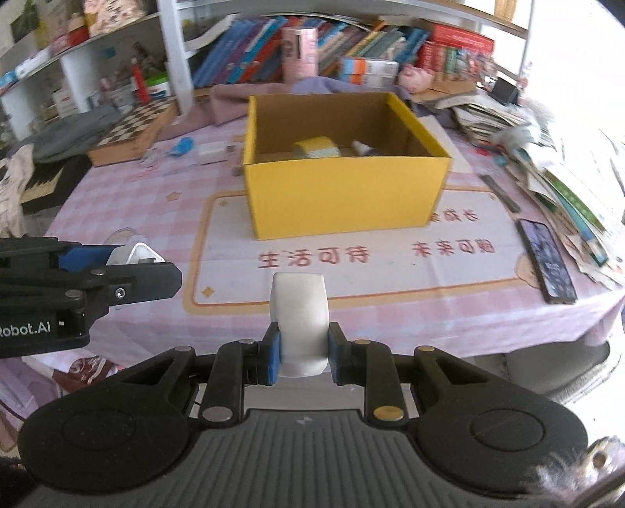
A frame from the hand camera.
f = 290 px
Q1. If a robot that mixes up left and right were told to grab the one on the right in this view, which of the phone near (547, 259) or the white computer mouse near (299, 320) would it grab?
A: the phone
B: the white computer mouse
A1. B

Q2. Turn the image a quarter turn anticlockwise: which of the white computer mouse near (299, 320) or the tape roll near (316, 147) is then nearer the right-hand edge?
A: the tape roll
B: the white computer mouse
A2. B

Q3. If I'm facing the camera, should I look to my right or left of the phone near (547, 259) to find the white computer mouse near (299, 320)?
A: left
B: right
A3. B

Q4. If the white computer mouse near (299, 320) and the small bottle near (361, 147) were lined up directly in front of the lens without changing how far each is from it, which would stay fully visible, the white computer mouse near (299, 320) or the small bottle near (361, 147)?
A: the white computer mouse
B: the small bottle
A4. A

